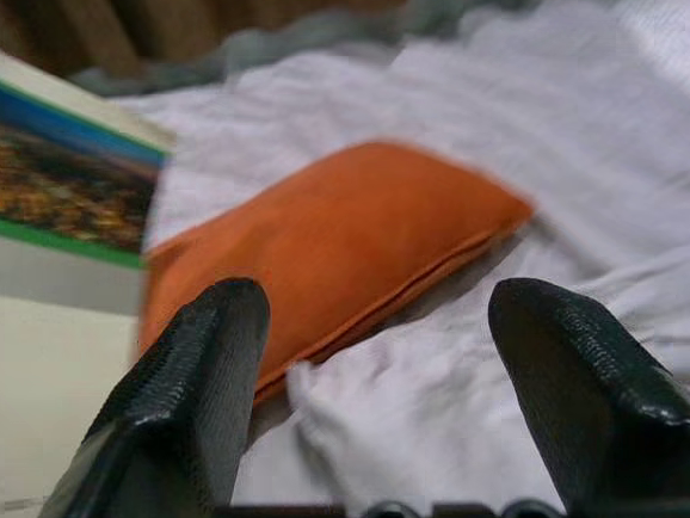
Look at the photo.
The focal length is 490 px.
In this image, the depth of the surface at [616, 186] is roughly 485 millimetres.
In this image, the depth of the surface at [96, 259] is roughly 296 millimetres.
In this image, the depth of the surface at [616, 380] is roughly 64 millimetres.
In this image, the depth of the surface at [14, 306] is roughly 253 millimetres.
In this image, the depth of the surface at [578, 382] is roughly 69 millimetres.
